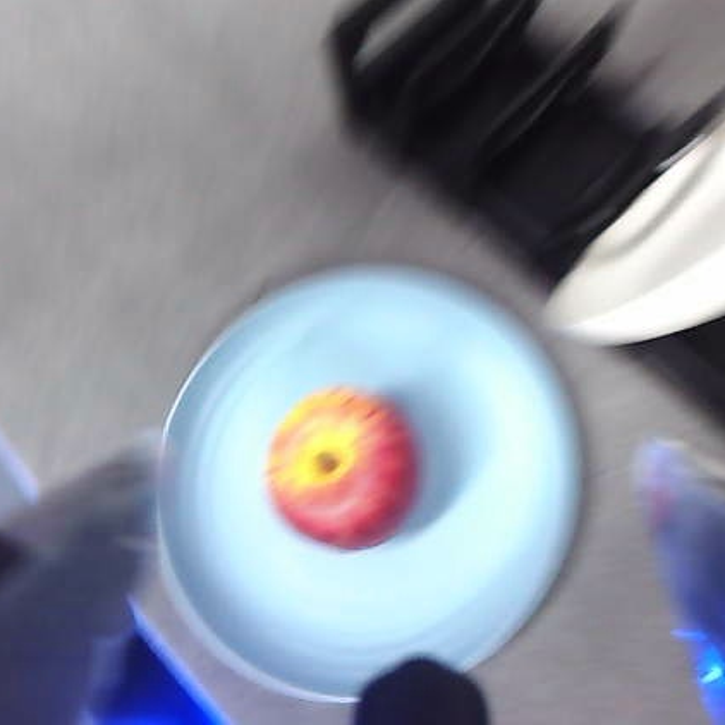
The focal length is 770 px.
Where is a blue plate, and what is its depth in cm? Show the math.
Position in the image: (310, 617)
Edges: (369, 268), (369, 679)
Apparent size = 679 − 268 = 411 px
True size ≈ 19.6 cm
Distance = focal length × true size / apparent size = 770 × 19.6 / 411 = 36.7 cm
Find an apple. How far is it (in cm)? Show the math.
Position in the image: (344, 457)
Edges: (321, 540), (366, 393)
Apparent size = √((366 − 321)² + (540 − 393)²) = 154 px
True size ≈ 6.4 cm
Distance = focal length × true size / apparent size = 770 × 6.4 / 154 = 32.0 cm
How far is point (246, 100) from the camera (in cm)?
48.3
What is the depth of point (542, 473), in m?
0.382
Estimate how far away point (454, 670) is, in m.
0.347
